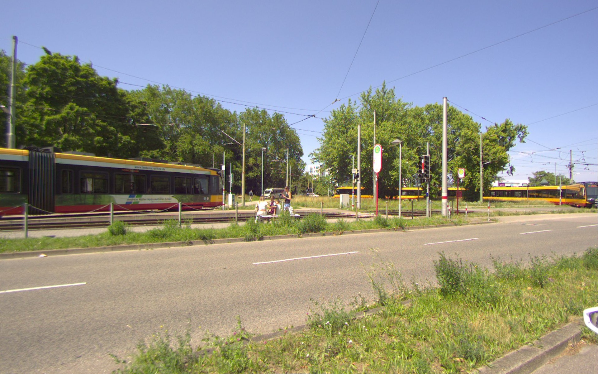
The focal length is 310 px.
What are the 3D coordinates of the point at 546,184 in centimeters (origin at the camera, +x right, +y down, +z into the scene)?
(4454, -88, 5562)

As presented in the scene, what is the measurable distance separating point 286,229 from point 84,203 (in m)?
12.7

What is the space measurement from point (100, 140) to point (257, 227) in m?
31.9

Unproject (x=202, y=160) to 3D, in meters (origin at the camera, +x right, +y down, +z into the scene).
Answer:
(-22.23, -6.24, 69.10)

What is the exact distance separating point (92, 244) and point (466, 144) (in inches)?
2057

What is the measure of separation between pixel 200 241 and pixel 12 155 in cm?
1201

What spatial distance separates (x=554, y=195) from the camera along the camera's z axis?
53492 millimetres

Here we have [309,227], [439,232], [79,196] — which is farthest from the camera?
[79,196]

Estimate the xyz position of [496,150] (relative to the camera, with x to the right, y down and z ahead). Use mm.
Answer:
(29808, -5684, 46836)

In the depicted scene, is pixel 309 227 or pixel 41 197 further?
pixel 41 197

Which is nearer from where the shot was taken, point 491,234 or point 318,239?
point 318,239

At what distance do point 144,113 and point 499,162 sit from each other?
56054 millimetres

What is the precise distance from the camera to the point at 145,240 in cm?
893

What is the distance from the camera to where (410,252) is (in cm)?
809

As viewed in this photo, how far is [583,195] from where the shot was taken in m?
40.8

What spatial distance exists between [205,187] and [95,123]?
17707mm

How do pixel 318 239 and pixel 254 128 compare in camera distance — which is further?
pixel 254 128

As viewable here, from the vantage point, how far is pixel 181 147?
61705mm

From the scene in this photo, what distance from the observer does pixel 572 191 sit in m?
44.3

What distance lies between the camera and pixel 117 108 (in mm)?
37167

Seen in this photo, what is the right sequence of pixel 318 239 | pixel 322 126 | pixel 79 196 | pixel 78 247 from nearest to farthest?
pixel 78 247 < pixel 318 239 < pixel 79 196 < pixel 322 126

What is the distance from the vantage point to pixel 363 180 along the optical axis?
5505cm

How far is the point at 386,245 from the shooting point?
8.98 m
